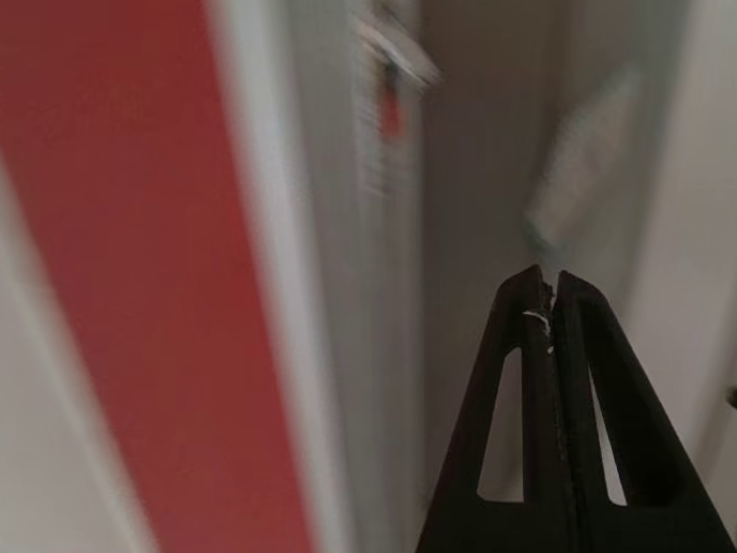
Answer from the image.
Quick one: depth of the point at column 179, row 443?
39.8 centimeters, roughly.
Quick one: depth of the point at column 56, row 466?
45.0 centimeters, roughly.
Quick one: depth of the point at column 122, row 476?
45.1 centimeters, roughly.
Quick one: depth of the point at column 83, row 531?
47.7 centimeters, roughly.
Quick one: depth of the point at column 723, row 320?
88.8 centimeters, roughly.
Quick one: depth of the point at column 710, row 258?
85.4 centimeters, roughly.
